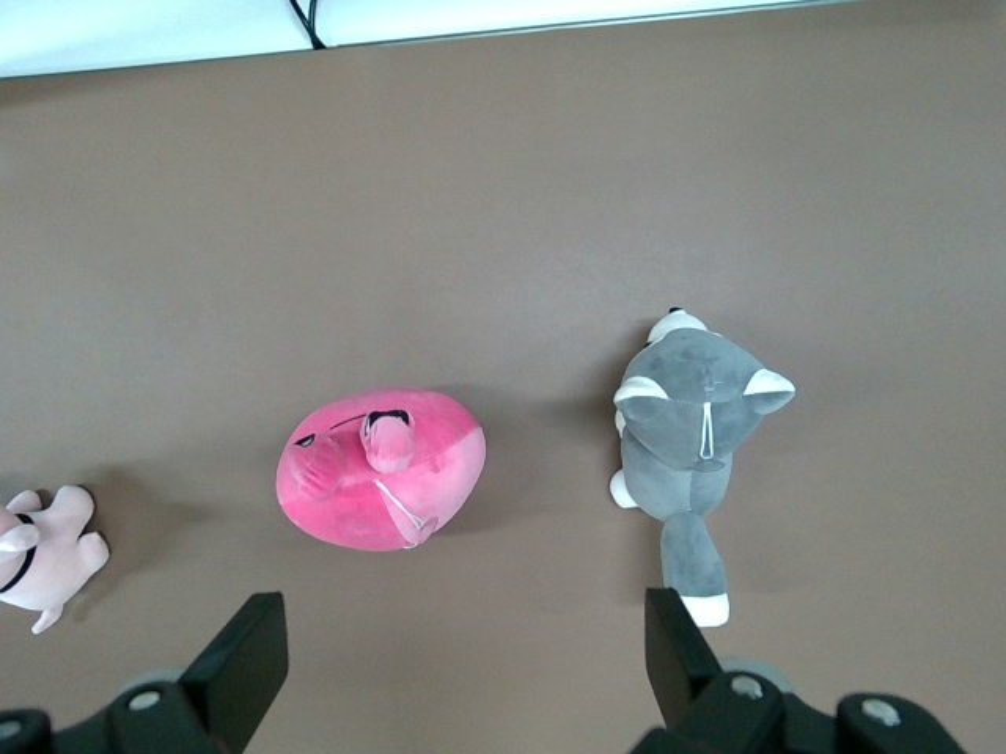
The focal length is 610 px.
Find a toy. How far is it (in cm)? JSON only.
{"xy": [382, 464], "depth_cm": 45.3}
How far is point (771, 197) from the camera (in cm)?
60.7
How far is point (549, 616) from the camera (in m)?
0.64
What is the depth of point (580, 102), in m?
0.61
